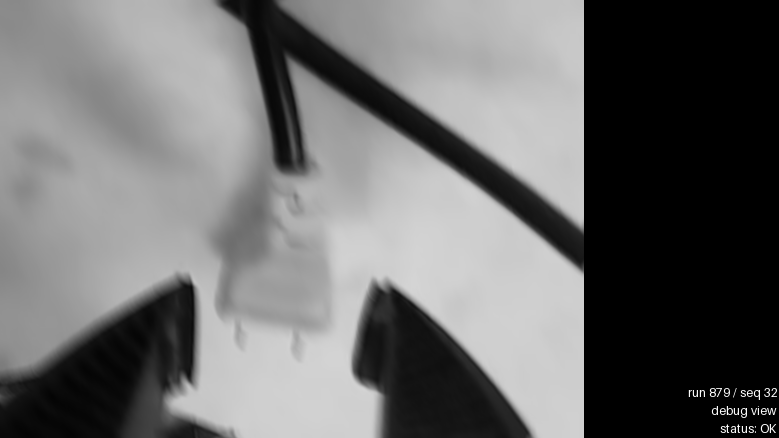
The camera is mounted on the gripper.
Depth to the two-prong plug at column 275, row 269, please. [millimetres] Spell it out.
one hundred thirty-two millimetres
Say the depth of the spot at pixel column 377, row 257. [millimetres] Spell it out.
one hundred forty-three millimetres
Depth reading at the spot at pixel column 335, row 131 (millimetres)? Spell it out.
one hundred twenty-three millimetres
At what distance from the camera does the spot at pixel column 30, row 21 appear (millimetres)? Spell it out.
one hundred thirteen millimetres
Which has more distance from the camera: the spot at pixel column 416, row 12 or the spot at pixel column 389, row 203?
the spot at pixel column 389, row 203
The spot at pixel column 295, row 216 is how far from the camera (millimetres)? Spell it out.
one hundred thirty-one millimetres
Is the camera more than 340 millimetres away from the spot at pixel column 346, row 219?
no
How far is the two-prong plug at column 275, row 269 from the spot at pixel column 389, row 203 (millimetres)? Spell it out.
twenty-five millimetres
